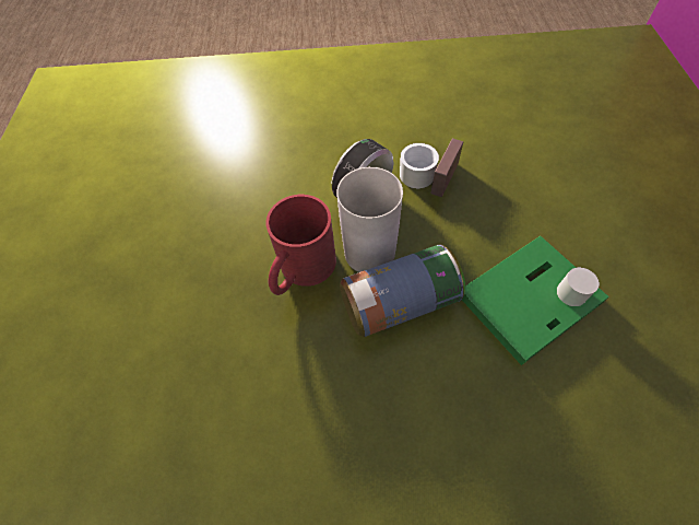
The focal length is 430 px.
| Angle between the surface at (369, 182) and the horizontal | 90 degrees |
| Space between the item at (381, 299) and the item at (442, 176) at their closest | 4.1 inches |
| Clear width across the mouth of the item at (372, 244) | 2.5 inches |
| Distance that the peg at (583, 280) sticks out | 1.2 inches |
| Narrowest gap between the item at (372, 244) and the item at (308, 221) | 0.4 inches |
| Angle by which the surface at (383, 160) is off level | 89 degrees |
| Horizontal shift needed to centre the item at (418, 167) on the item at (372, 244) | 5.6 inches |
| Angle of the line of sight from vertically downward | 31 degrees |
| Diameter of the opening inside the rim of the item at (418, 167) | 1.6 inches |
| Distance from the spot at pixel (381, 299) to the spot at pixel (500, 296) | 5.7 inches |
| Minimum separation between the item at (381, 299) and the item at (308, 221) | 1.2 inches |
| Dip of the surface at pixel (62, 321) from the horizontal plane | 0 degrees |
